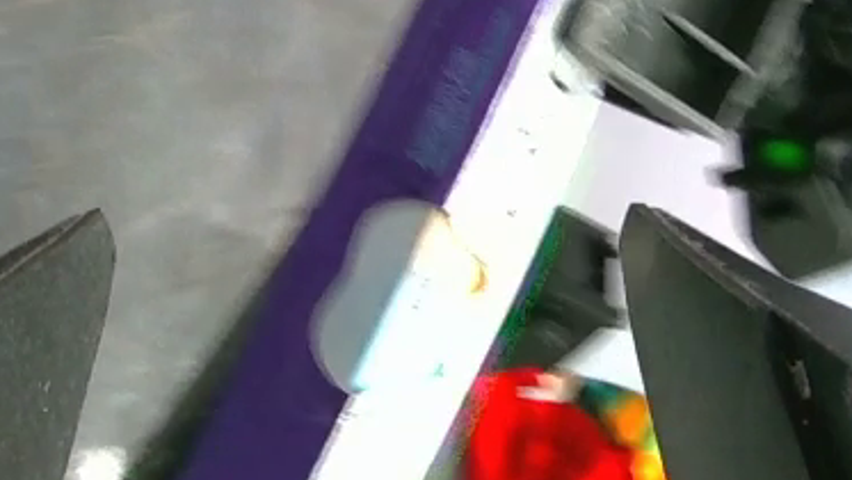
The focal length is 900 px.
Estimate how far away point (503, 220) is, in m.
0.243
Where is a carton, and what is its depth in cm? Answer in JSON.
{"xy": [389, 298], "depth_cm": 22.1}
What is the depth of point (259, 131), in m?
0.456
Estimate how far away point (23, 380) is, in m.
0.111
